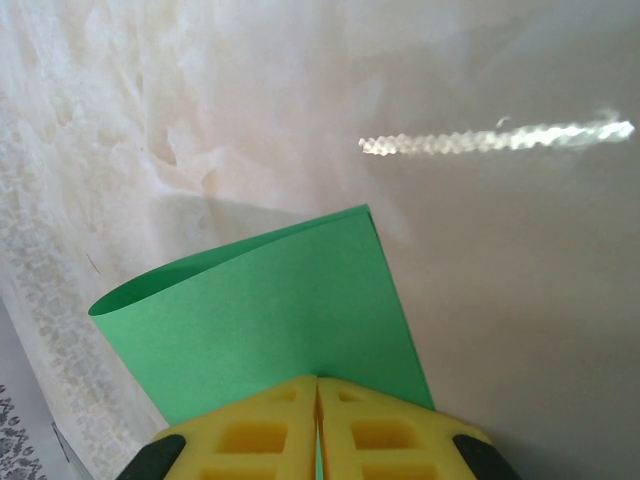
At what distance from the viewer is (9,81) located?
181 millimetres

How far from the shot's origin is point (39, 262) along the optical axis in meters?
0.27

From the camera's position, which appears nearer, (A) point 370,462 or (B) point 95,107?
(A) point 370,462

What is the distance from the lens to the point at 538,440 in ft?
0.20

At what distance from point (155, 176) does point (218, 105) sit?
0.04 meters

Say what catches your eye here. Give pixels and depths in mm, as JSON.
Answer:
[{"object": "paper", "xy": [271, 311], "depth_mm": 85}]

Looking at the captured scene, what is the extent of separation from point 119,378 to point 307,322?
192mm

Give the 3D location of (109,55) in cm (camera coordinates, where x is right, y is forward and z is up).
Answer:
(-5.9, 11.0, 5.3)

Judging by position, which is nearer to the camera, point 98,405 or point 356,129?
point 356,129

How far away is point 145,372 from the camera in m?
0.11

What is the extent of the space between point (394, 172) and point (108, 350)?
0.718 feet

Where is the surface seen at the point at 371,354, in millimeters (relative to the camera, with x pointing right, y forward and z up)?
(10, 77, -22)

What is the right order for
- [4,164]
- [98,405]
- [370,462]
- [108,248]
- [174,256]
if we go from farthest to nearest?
1. [98,405]
2. [4,164]
3. [108,248]
4. [174,256]
5. [370,462]

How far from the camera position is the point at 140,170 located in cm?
12.0

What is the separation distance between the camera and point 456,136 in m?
0.05

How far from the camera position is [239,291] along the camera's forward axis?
8.6cm

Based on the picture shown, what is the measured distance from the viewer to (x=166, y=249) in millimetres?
126

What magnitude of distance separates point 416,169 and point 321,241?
23 millimetres
